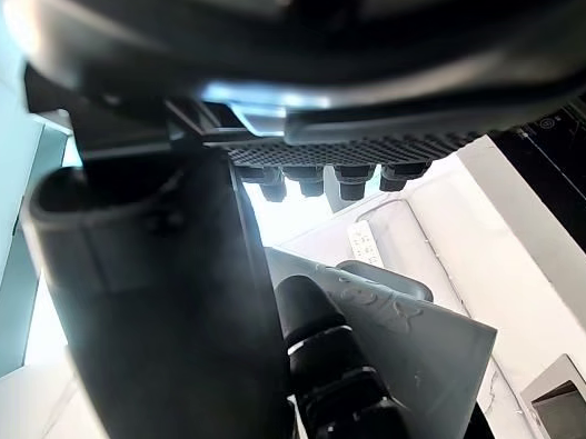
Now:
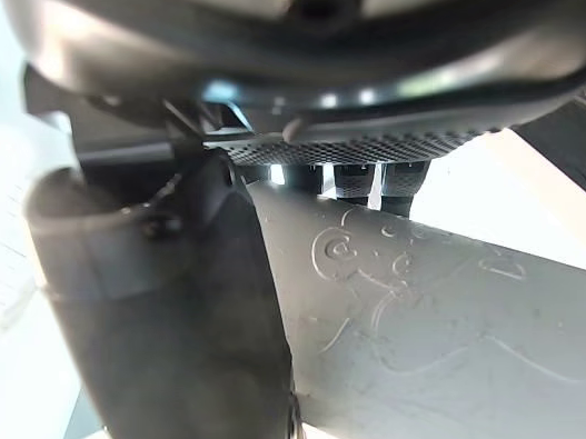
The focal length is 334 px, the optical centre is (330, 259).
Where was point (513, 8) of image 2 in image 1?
on the gripper
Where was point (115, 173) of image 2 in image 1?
on the gripper
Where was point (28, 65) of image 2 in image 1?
on the gripper
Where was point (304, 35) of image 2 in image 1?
on the gripper
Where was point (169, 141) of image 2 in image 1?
on the gripper
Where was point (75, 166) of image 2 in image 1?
on the gripper
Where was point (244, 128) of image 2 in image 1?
on the gripper
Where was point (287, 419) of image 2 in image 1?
on the gripper
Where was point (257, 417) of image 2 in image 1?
on the gripper
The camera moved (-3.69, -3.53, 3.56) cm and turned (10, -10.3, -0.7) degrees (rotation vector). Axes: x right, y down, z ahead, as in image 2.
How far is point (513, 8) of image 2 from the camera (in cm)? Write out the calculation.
In image 1: it moves with the camera, so can't triangulate
Depth: about 4.1 cm
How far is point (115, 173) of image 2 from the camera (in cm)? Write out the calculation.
In image 1: it moves with the camera, so can't triangulate
Depth: about 4.5 cm
